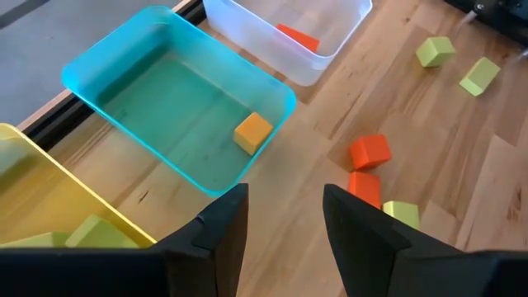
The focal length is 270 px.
To reach the orange block at [252, 131] in this image, which way should the teal bin at [272, 82] go vertically? Return JSON.
=> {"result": "down"}
For lining up with the orange block at [252, 131], which lateral direction is correct for the gripper? Return JSON.
=> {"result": "left"}
Would a 4 inches forward shift leave the gripper's fingertips beyond the teal bin at [272, 82]? Return JSON.
=> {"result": false}
